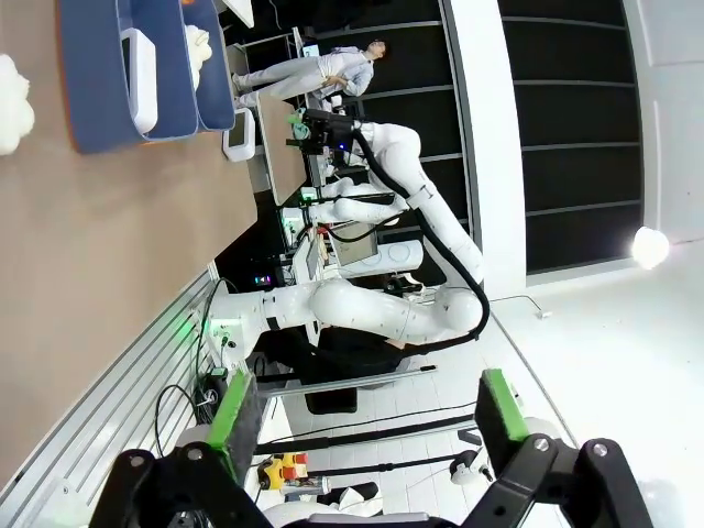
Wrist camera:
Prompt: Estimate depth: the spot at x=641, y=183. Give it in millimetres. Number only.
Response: 3826

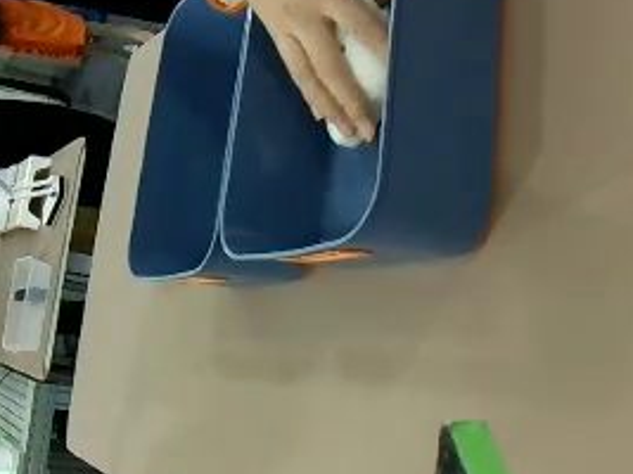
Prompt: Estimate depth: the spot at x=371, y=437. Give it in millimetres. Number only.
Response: 631

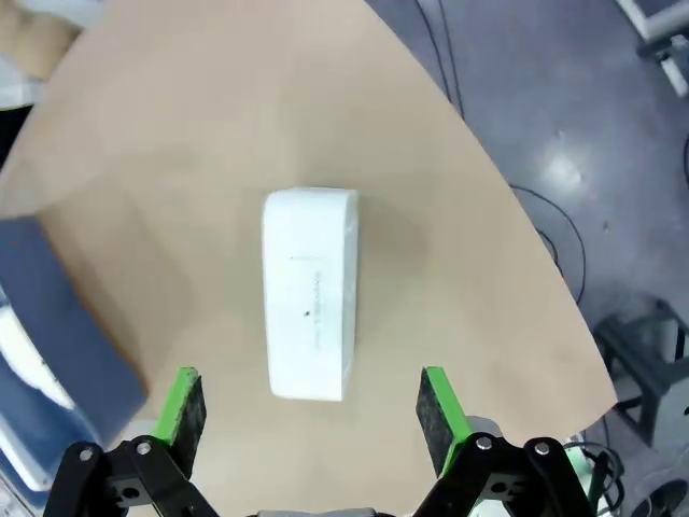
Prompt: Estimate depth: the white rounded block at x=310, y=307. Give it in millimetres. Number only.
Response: 218

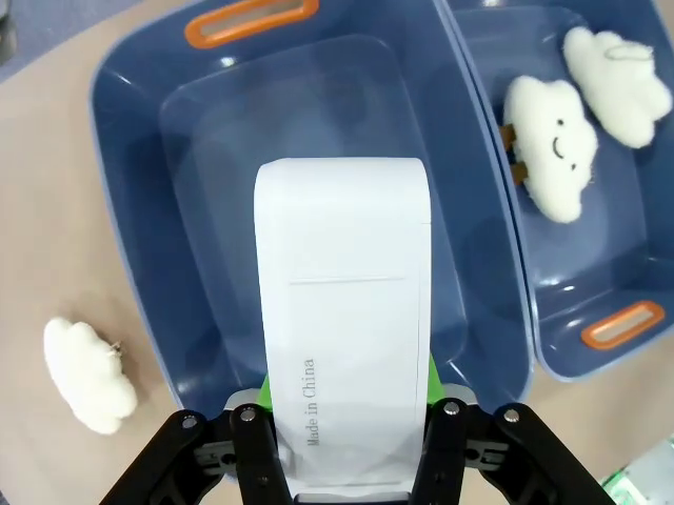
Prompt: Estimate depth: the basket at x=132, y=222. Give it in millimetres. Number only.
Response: 193

